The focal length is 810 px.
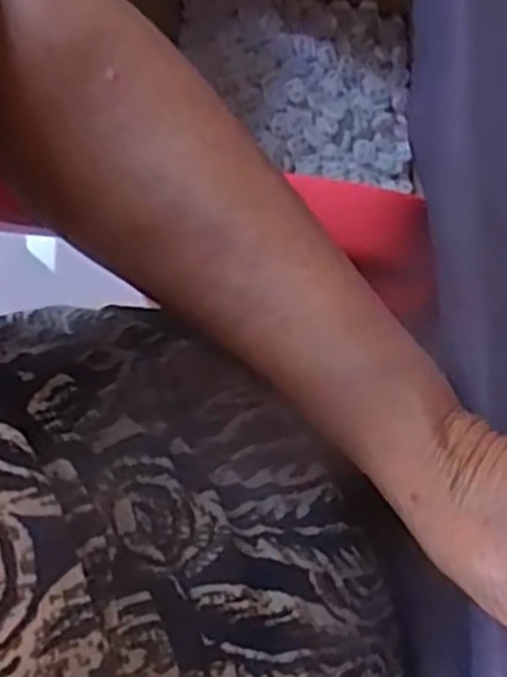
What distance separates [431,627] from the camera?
31.2 cm

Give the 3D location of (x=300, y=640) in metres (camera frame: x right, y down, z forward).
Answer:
(0.016, 0.100, 0.262)

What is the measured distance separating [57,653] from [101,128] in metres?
0.156

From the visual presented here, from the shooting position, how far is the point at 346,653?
0.273 metres

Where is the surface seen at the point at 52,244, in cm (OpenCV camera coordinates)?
(-12.2, -5.6, 53.1)

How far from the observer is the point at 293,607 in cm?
26.7

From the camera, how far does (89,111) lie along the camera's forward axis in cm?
26.6

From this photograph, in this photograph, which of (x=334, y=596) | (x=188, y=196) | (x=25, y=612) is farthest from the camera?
(x=334, y=596)

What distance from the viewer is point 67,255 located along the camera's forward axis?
0.538 metres

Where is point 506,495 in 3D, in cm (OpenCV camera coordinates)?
(6.8, 4.2, 21.0)

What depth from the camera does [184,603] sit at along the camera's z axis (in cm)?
24.7

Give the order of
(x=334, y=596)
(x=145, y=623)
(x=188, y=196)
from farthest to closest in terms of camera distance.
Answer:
(x=334, y=596) → (x=188, y=196) → (x=145, y=623)

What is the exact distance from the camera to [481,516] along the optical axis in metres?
0.211

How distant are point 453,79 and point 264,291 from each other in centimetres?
13.5

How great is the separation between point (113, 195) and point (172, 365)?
9.6 cm

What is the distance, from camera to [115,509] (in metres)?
0.248

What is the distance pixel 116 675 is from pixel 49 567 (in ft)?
0.119

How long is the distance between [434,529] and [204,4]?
74.2cm

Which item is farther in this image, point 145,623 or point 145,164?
point 145,164

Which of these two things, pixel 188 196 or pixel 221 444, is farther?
pixel 221 444

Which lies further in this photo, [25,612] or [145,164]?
[145,164]

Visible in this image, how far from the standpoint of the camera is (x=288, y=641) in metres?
0.260

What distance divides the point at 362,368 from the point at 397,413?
1.7cm
